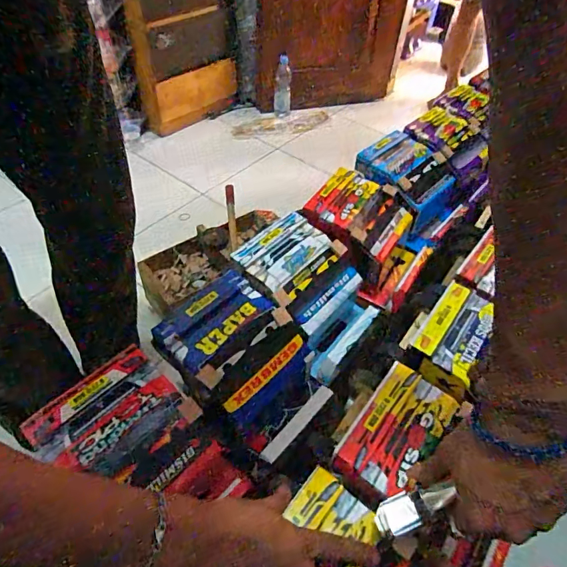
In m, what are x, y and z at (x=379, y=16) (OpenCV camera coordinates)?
(0.359, -0.996, 1.576)

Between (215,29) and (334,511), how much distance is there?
1.67 m

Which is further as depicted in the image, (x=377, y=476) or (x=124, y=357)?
(x=124, y=357)

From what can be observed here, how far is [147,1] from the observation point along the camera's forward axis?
1416mm

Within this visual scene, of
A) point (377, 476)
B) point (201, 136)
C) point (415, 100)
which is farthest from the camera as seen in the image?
point (415, 100)

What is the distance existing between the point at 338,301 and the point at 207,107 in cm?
130.2

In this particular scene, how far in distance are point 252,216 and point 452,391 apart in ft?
2.43

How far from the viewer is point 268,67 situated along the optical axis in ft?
5.24

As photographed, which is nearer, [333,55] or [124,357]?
[124,357]

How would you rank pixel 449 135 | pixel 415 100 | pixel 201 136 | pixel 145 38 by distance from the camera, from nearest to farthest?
pixel 449 135 → pixel 145 38 → pixel 201 136 → pixel 415 100

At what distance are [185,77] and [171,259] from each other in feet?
3.00

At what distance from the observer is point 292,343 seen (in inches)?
21.59

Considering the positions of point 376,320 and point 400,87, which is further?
point 400,87

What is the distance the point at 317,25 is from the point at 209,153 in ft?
1.98

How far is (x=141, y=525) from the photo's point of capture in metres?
0.41

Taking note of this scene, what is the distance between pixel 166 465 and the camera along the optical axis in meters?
0.44

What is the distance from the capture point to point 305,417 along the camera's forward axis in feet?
1.77

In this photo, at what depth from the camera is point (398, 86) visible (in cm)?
216.8

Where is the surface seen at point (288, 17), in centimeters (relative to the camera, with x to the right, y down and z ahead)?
(1.8, -95.4, 151.8)

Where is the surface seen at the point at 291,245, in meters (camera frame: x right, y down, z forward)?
(0.011, -0.056, 0.627)

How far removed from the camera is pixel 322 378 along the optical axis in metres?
0.59

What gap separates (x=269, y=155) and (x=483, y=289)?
4.213 ft

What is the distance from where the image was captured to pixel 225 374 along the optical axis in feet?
1.64
